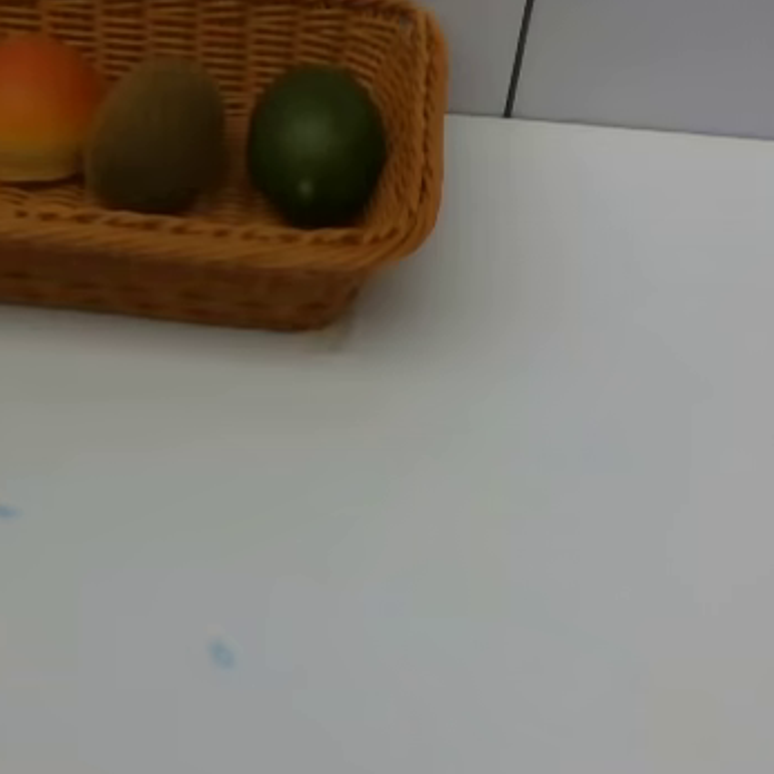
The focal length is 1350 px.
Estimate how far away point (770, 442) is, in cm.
54.0
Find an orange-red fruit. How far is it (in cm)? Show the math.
Location: (30, 94)
Endpoints: (3, 178), (49, 38)
Span in pixels = sqrt((49 - 3)**2 + (178 - 38)**2) = 147 px
True span ~ 6.5 cm
Depth = focal length * true span / span in pixels = 1350 * 6.5 / 147 = 59.7 cm
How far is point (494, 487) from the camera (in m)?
0.520
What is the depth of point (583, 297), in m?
0.597
